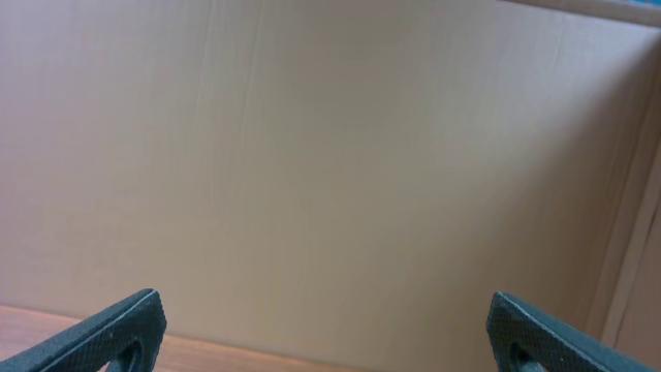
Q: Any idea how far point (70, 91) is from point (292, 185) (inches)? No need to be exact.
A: 18 inches
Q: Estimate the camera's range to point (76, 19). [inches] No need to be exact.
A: 24 inches
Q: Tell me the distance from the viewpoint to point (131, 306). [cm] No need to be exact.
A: 9 centimeters
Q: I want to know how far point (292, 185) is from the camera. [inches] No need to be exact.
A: 25 inches
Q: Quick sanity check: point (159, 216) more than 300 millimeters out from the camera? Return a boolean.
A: true
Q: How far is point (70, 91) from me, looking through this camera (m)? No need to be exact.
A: 0.62 meters
